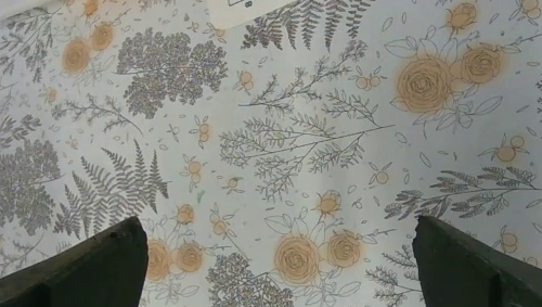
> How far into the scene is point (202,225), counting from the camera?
about 42.7 cm
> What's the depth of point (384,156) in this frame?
about 36.2 cm
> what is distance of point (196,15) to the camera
about 44.8 cm
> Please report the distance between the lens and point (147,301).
about 44.5 cm
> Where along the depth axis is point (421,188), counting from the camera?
about 34.8 cm
